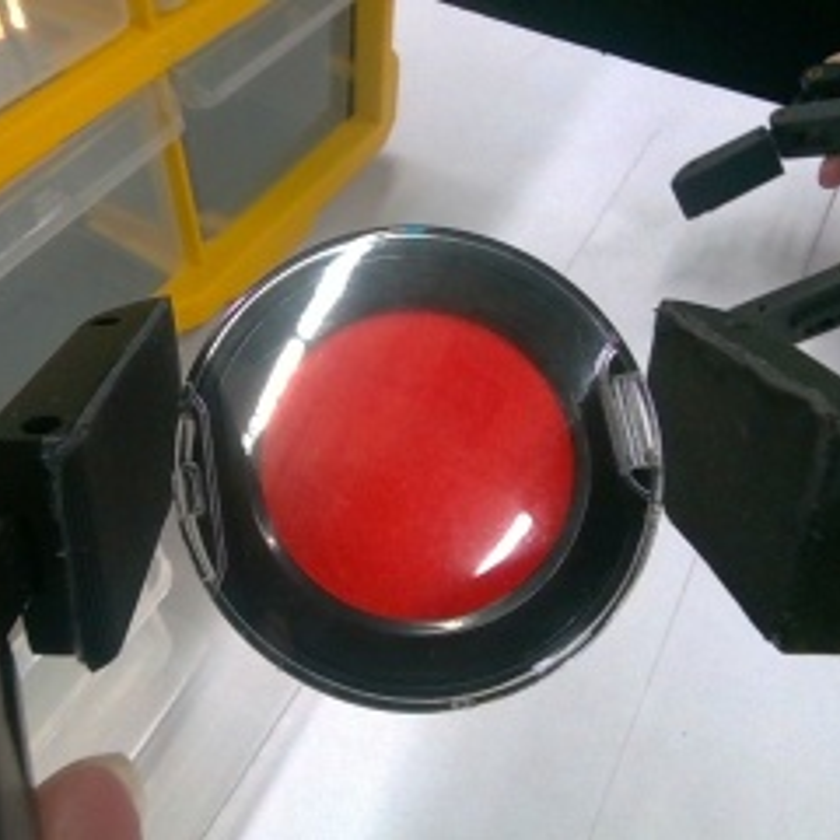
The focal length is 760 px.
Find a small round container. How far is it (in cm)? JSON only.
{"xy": [418, 477], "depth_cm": 9.0}
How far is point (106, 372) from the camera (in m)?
0.085
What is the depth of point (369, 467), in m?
0.090
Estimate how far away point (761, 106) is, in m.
0.424
